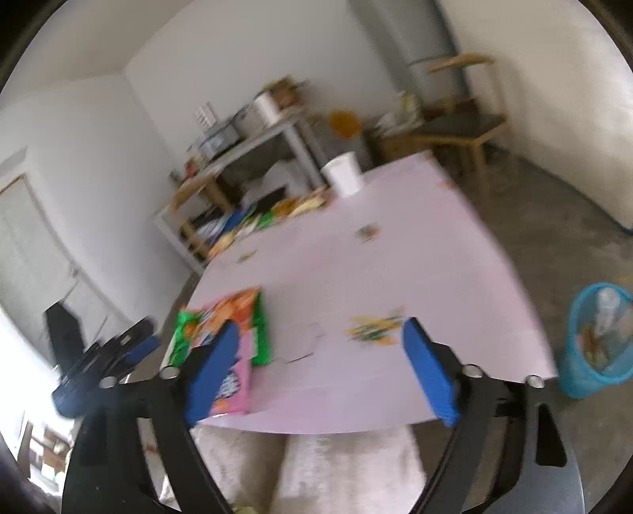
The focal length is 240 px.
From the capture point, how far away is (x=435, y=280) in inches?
10.40

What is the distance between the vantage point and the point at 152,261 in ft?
6.197

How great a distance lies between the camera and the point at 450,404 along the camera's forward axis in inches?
2.48

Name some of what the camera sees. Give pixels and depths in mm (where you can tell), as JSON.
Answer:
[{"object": "blue mesh bin", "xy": [597, 340]}, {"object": "white cup", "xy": [344, 174], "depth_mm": 543}, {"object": "wooden chair", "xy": [467, 131], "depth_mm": 748}]

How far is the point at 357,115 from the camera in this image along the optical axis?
2044mm

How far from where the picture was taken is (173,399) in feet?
0.218

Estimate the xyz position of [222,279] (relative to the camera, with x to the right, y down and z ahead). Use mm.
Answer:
(-225, 43, 531)

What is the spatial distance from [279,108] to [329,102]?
535mm

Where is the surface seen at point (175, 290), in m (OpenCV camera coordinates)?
(-1.383, 0.284, 2.035)

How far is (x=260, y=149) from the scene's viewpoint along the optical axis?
2.059 metres

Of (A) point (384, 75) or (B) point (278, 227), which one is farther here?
(A) point (384, 75)

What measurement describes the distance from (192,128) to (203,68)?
2.371ft

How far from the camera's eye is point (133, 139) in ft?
6.093

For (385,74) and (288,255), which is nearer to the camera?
(288,255)

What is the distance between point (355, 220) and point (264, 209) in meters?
0.647

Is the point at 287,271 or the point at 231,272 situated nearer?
the point at 287,271

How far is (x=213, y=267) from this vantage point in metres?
0.623

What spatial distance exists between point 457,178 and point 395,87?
4.120 feet
